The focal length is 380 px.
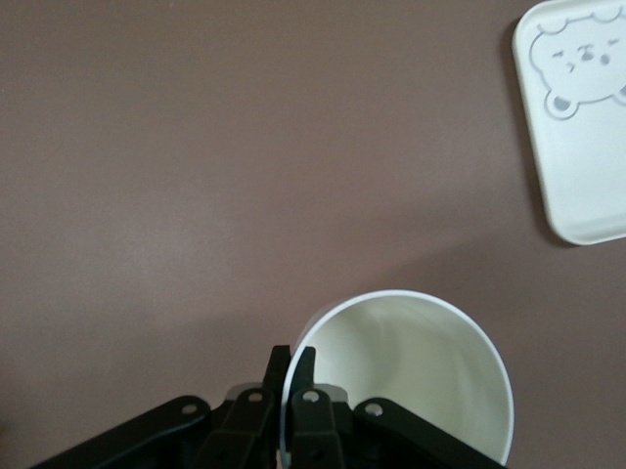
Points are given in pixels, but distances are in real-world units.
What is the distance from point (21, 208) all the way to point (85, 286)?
9.5 centimetres

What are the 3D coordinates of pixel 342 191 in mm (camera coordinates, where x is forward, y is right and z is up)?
(352, 25, 43)

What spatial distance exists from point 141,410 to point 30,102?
30.8cm

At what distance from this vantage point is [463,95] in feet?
1.147

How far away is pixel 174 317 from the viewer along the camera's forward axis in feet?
1.167

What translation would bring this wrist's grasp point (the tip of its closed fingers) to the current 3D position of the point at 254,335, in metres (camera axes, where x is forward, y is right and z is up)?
(0.191, -0.047, -0.029)

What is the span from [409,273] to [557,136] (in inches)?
7.32

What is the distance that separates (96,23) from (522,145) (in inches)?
16.22

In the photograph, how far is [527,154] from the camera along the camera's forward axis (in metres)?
0.350

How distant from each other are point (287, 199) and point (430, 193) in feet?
0.438

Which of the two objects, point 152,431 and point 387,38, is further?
point 387,38

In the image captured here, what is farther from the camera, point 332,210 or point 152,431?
point 332,210

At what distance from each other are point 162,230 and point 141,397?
161mm

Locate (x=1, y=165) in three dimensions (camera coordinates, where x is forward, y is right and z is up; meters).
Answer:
(0.352, -0.295, 0.069)

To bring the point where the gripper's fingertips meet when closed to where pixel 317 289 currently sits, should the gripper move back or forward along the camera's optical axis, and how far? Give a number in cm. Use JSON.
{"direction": "forward", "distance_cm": 19.0}

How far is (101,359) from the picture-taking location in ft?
1.171

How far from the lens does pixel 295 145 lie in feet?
1.152

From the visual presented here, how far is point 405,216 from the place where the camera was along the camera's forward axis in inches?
13.87

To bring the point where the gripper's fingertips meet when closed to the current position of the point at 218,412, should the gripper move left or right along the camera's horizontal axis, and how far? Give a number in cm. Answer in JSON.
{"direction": "left", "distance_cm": 2.0}

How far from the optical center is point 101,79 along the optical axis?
0.350m

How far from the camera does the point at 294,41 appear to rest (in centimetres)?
34.9

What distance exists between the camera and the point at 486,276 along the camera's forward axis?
13.90 inches

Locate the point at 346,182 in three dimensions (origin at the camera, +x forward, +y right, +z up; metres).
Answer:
(0.352, 0.028, 0.052)

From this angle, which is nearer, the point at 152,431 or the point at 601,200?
the point at 152,431

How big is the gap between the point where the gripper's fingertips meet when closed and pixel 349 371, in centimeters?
4.6
